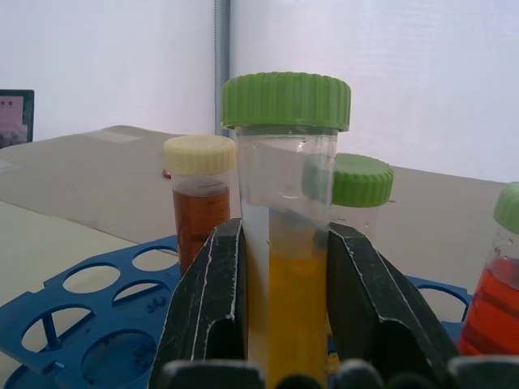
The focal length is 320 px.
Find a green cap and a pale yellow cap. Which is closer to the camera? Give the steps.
Green cap: pixel (289, 97), depth ≈ 6.9 cm
Pale yellow cap: pixel (190, 154), depth ≈ 14.1 cm
Compare the depths: 6.9 < 14.1
Closer to the camera: green cap
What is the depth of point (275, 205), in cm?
7.5
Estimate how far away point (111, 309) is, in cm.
14.3
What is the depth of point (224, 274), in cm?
6.4
